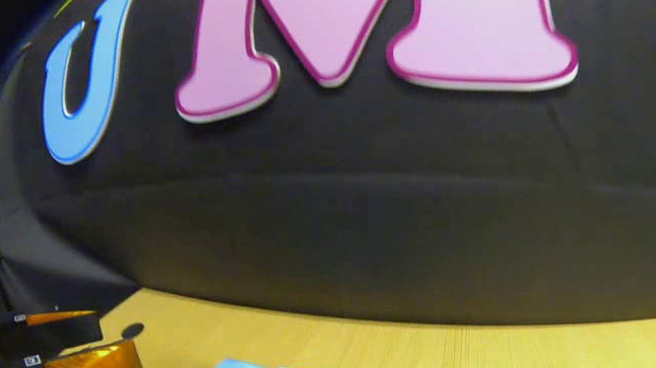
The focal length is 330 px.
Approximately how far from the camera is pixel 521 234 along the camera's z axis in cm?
25.3

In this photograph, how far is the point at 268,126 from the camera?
0.290 m

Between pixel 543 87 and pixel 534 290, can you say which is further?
pixel 534 290

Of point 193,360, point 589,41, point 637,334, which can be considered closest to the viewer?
point 589,41

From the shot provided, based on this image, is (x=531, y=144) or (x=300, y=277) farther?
(x=300, y=277)

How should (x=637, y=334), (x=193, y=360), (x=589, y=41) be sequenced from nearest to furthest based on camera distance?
(x=589, y=41), (x=637, y=334), (x=193, y=360)

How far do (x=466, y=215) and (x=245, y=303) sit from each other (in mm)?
360

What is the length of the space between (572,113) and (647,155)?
8.7 centimetres

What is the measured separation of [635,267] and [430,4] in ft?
1.159

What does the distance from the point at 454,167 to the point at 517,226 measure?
0.285ft

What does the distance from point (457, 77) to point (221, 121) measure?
212 millimetres

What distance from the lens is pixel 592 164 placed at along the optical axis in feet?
0.670

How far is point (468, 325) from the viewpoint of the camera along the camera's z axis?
0.334 meters

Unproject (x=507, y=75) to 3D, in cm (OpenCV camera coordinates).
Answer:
(12.4, -10.0, 20.8)

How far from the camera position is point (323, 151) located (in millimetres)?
284

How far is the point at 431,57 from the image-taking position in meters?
0.224

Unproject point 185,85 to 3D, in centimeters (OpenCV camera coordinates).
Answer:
(-15.1, -11.6, 29.6)

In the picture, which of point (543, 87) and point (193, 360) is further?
point (193, 360)

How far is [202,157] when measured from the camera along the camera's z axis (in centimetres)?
33.0

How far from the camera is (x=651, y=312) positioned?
8.72 inches

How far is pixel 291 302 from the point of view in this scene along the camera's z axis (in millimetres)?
413

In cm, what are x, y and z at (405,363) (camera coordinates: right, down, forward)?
(7.4, 22.2, 30.0)

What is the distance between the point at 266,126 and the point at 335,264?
178 mm
